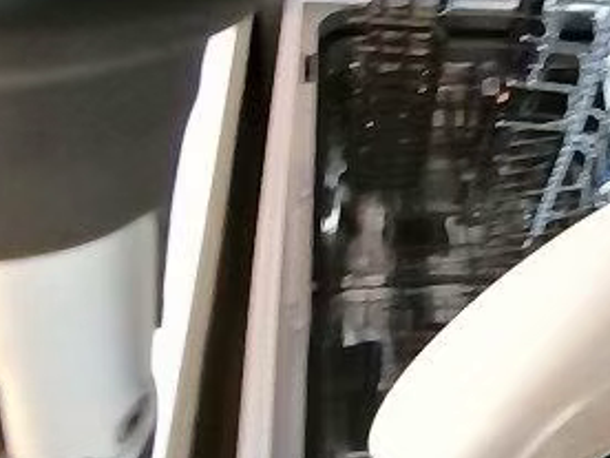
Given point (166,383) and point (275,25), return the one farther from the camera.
Point (275,25)
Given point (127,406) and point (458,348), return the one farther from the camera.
Point (458,348)
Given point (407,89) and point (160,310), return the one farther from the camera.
Point (407,89)
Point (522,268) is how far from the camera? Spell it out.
Seventeen centimetres
